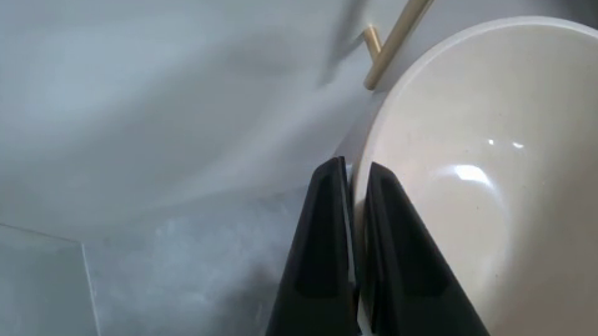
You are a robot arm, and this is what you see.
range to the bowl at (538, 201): 17.4 cm.
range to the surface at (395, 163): 15.6 cm.
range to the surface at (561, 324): 15.9 cm.
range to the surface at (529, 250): 17.3 cm.
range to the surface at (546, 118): 16.4 cm.
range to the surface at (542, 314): 16.3 cm.
